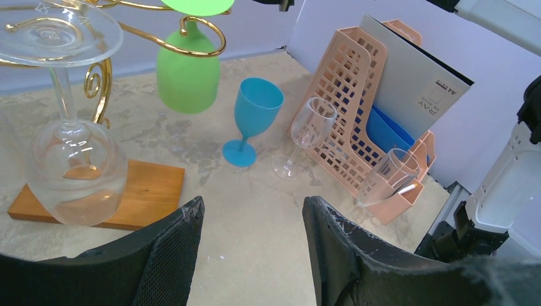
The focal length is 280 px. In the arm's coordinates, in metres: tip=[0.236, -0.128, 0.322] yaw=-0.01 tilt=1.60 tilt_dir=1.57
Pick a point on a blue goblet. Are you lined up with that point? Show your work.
Blue goblet: at (259, 97)
Going straight down, the gripper lands: below the image
Gap right in the image ~ 0.037 m
Gap up in the image ~ 0.348 m
Image right, in the arm's axes = (cos(yaw), sin(yaw)) = (cos(-0.01), sin(-0.01)) = (1.000, -0.010)
Image up, in the arm's axes = (-sin(yaw), cos(yaw)) = (0.010, 1.000)
Move = gap right * image right + gap up * image up = 0.037 * (1.000, -0.010) + 0.348 * (0.010, 1.000) = (0.040, 0.348) m
Target = tip + move = (0.236, -0.128) + (0.040, 0.348) = (0.276, 0.220) m
Distance to move = sqrt(0.040**2 + 0.348**2) = 0.350 m
Lined up (within 0.02 m)? 0.350 >= 0.02, so no
